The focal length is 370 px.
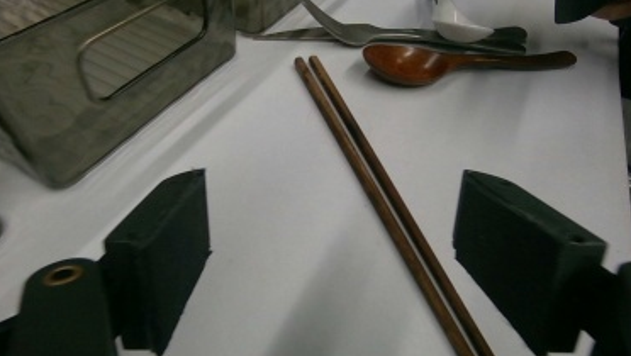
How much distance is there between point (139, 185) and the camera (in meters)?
0.180

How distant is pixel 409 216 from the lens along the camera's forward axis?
7.34 inches

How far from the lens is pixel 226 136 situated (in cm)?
20.7

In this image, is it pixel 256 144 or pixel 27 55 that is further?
pixel 256 144

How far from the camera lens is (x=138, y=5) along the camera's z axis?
6.29 inches

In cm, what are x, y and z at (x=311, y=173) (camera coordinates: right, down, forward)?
(-0.3, -0.2, 19.9)

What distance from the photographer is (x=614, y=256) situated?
0.629 feet

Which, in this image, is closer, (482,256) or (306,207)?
(482,256)

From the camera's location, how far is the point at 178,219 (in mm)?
78

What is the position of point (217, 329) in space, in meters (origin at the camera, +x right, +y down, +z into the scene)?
(-0.039, 0.060, 0.145)

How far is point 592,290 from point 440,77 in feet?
0.688

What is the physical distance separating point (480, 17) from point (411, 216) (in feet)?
0.793

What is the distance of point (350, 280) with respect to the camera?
0.542 feet

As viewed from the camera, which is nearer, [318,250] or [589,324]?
[589,324]

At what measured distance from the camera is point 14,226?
0.518ft

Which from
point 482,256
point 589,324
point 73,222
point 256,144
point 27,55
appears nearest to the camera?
point 589,324

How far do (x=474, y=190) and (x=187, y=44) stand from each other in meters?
0.179

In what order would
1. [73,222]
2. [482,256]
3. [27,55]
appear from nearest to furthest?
1. [482,256]
2. [27,55]
3. [73,222]

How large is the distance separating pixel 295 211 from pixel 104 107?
105 millimetres

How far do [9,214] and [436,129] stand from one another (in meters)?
0.233

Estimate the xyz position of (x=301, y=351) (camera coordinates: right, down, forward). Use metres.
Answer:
(-0.006, 0.068, 0.144)

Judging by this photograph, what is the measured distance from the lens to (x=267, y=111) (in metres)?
0.225

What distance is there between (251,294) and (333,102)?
0.132m
